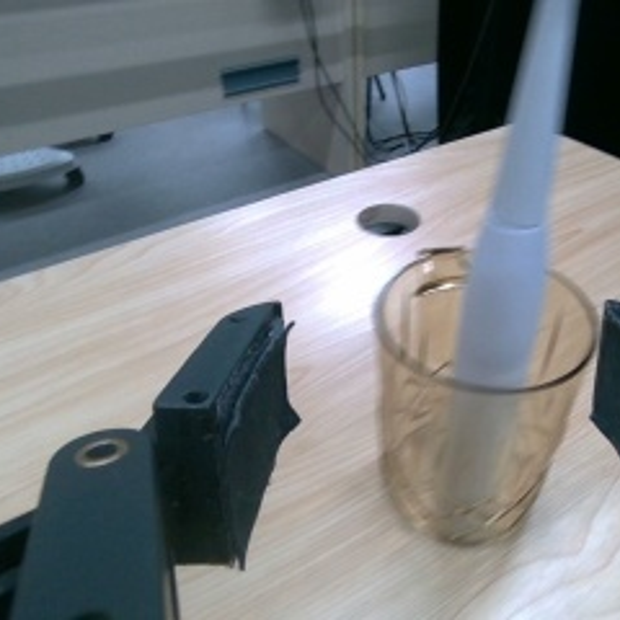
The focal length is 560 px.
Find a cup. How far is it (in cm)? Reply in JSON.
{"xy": [463, 468], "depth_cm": 19.7}
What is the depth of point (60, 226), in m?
1.476
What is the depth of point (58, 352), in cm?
32.0
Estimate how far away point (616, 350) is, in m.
0.095
